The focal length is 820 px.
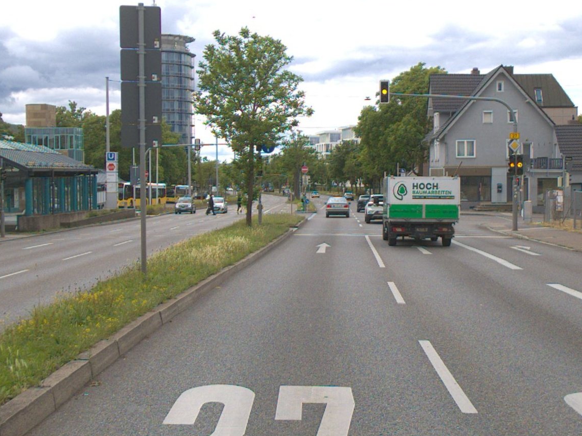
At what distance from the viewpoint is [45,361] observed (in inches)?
256

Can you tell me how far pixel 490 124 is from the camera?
7094 cm

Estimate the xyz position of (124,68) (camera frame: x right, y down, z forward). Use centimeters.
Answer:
(-246, -211, 1216)

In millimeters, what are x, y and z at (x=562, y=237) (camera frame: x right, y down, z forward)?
(9751, 686, 29259)

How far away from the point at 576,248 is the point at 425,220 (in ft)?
14.8

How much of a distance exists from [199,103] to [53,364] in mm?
25095

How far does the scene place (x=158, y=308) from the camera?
994 centimetres

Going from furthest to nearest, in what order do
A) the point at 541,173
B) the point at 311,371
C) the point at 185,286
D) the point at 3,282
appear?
the point at 541,173
the point at 3,282
the point at 185,286
the point at 311,371

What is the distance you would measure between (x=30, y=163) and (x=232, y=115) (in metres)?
16.1

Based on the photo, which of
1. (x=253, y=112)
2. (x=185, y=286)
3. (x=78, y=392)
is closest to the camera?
(x=78, y=392)

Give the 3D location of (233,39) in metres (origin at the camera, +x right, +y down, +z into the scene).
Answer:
(-2.10, -6.25, 29.99)

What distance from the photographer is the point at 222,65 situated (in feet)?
97.8

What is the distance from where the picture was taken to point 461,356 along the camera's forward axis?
26.1 feet

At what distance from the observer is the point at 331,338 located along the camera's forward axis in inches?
358

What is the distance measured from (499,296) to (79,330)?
7.33 m

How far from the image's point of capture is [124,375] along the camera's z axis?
23.1 feet

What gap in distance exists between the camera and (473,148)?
71.1m

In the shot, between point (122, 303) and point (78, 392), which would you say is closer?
point (78, 392)

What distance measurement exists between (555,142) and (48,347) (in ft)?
223

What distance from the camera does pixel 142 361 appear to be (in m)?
7.72

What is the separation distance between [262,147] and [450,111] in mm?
41557

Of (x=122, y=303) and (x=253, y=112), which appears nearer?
(x=122, y=303)

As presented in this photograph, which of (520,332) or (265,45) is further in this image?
(265,45)
